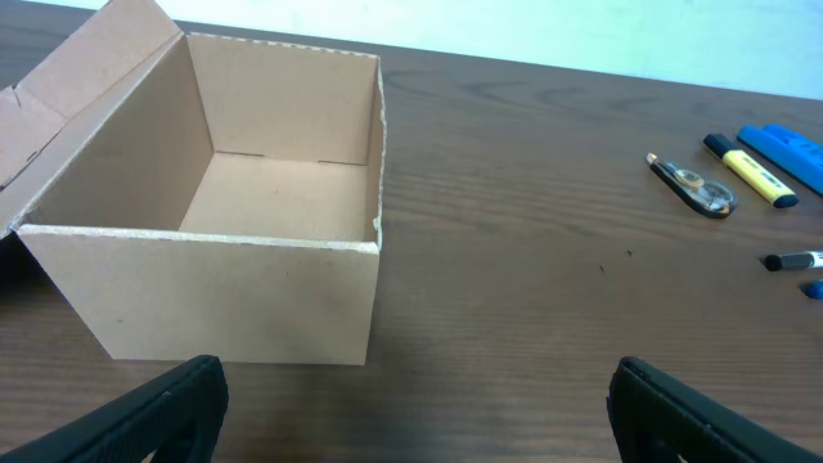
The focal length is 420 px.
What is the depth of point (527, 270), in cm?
31.4
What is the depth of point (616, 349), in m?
0.276
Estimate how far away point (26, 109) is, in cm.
30.6
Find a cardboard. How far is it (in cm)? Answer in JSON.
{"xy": [189, 207], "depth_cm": 30.5}
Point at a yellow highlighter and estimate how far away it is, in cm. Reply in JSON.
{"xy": [736, 160], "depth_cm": 46.3}
